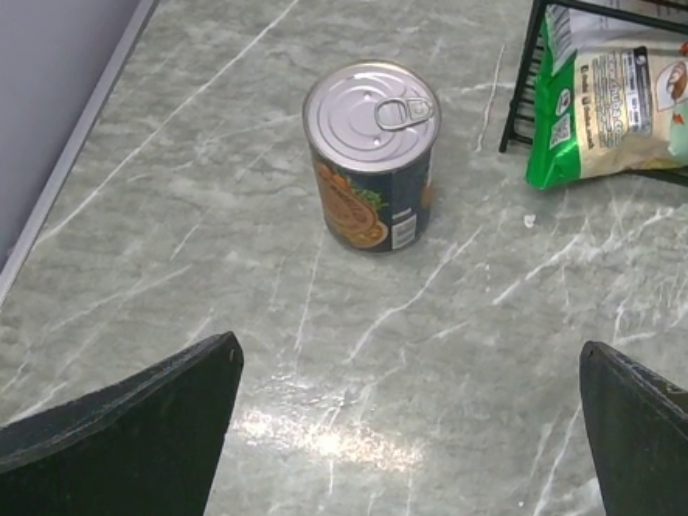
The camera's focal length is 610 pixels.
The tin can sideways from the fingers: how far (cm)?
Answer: 2.8cm left
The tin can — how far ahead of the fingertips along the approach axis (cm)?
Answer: 19.9cm
